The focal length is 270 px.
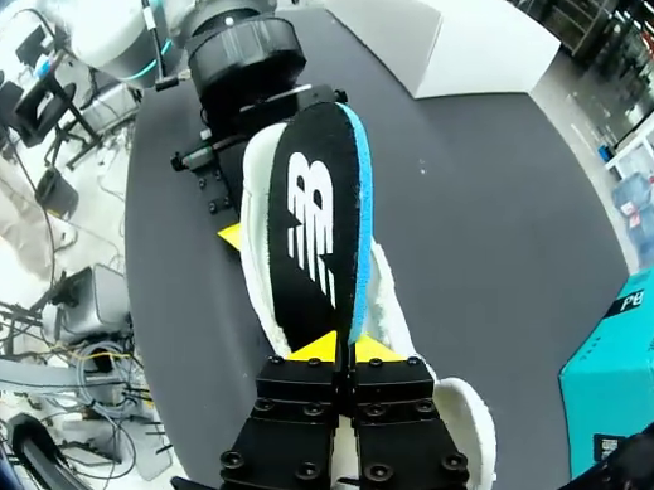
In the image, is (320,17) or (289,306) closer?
(289,306)

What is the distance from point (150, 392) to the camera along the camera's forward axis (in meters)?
0.193

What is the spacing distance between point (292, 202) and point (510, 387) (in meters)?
0.272

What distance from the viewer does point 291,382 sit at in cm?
7.6

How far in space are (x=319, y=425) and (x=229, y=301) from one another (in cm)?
18.1

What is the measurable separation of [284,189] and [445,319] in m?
0.186

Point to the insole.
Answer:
(315,232)

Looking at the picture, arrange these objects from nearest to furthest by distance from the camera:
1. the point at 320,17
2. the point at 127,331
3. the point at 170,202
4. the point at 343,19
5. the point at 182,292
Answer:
the point at 182,292, the point at 170,202, the point at 343,19, the point at 320,17, the point at 127,331

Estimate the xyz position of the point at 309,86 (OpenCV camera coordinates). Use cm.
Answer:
(-1.5, -11.8, 17.5)

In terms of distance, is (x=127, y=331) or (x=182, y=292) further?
(x=127, y=331)

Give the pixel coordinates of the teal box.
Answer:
(629, 357)

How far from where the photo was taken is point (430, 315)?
0.737 ft

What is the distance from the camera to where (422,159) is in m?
0.282

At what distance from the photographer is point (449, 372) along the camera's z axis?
0.676ft

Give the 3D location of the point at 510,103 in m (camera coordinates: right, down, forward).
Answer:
(0.317, -0.248, 0.336)

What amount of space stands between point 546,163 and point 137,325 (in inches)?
22.72

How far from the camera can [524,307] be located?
0.738ft

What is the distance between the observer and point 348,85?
0.324 metres

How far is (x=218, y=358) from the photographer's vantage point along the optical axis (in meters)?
0.209

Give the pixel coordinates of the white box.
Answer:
(446, 15)
